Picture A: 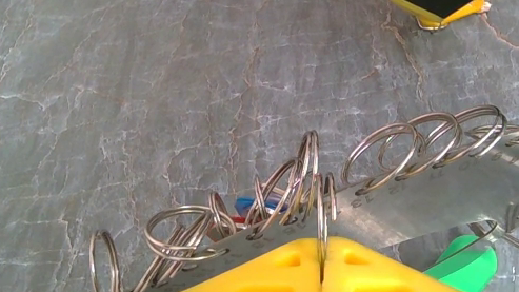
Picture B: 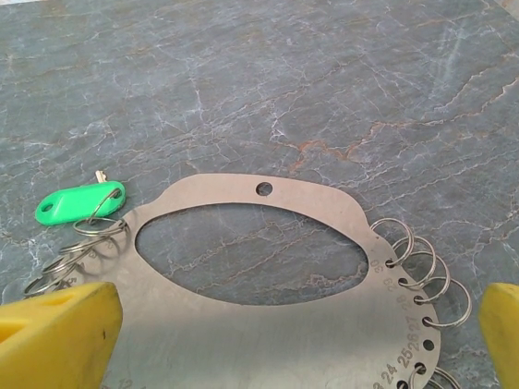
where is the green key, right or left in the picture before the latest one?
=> right
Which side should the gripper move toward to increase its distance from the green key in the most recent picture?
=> right
